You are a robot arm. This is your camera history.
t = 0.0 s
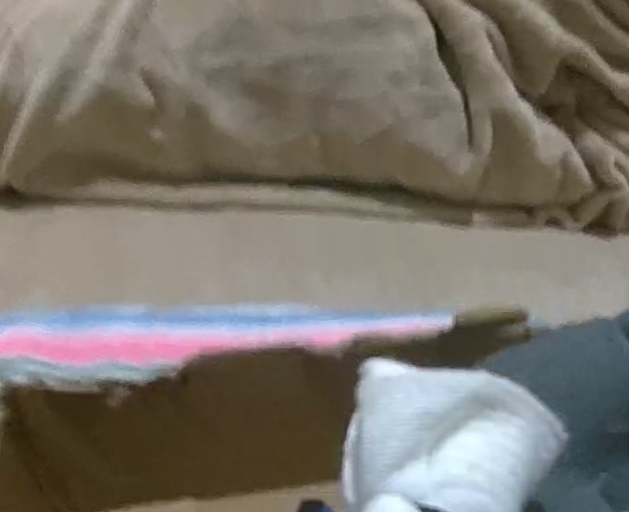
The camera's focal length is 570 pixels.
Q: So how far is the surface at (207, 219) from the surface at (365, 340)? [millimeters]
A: 230 mm
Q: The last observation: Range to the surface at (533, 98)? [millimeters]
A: 400 mm
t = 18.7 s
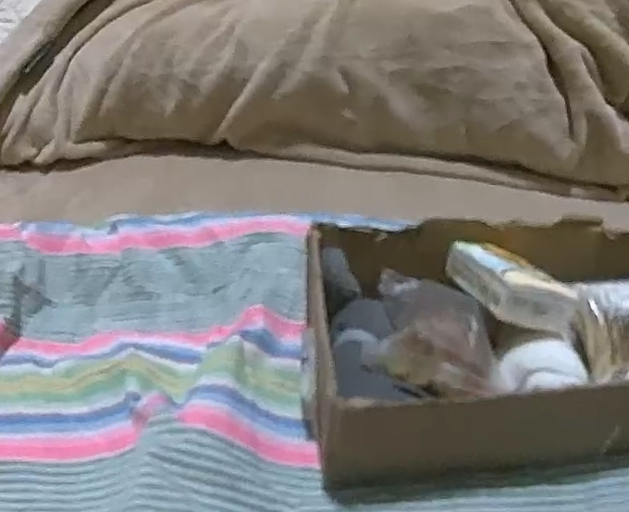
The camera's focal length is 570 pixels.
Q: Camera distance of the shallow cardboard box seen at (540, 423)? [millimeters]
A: 225 mm
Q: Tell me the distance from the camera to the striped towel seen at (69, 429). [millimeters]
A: 283 mm
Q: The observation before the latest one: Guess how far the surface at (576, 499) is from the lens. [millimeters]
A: 137 mm
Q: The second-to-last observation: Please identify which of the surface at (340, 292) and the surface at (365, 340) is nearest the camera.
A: the surface at (365, 340)
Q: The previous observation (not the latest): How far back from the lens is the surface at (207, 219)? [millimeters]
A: 383 mm
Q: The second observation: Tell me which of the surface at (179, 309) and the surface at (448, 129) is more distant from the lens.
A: the surface at (448, 129)
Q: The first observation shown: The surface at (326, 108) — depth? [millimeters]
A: 372 mm
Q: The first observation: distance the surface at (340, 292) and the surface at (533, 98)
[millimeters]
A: 214 mm
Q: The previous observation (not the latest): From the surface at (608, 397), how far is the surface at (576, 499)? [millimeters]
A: 32 mm
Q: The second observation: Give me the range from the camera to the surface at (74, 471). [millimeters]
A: 264 mm
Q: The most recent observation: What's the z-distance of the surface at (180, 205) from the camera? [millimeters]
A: 485 mm
